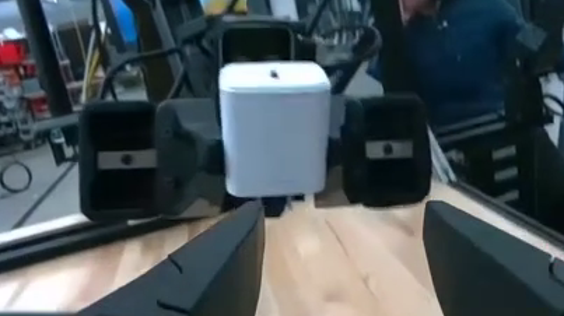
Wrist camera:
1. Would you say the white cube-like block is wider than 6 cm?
No.
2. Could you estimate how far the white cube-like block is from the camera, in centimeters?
14.8
